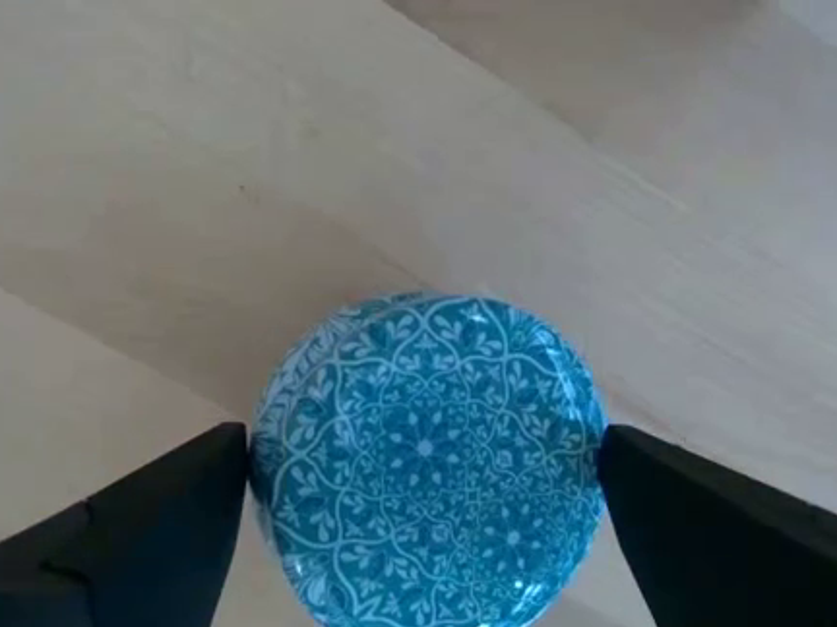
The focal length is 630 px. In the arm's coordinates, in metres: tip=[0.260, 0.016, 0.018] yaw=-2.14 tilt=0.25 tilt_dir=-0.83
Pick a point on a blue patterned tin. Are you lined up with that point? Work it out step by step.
Blue patterned tin: pixel (429, 475)
Going straight down, the gripper lands at: (433, 451)
Error right in the picture: about -0.004 m
Error up in the picture: about 0.000 m
Picture right, in the arm's axes = (cos(yaw), sin(yaw)) = (cos(-2.14), sin(-2.14)) = (-0.539, -0.842)
Picture up, in the arm's axes = (-sin(yaw), cos(yaw)) = (0.842, -0.539)
Move = error right * picture right + error up * picture up = -0.004 * (-0.539, -0.842) + 0.000 * (0.842, -0.539) = (0.002, 0.003) m
New position = tip + move = (0.260, 0.016) + (0.002, 0.003) = (0.262, 0.019) m
Length of the move = sqrt(0.002^2 + 0.003^2) = 0.004 m
Lined up (within 0.02 m)? 0.004 < 0.02, so yes
